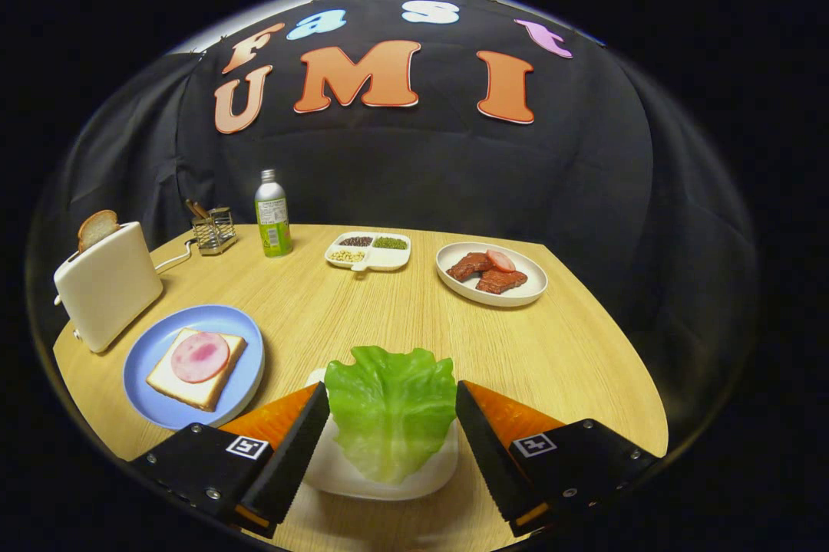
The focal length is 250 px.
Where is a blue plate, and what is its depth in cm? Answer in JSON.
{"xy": [221, 319], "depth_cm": 27.9}
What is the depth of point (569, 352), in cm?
27.0
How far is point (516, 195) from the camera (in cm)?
62.6
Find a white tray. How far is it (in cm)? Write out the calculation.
Pixel: (384, 259)
Edge pixels: (325, 251), (410, 251)
Apparent size = 410 - 325 = 85 px
Real size ~ 17.2 cm
Distance = focal length * real size / apparent size = 250 * 17.2 / 85 = 50.6 cm
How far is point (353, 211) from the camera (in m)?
0.736
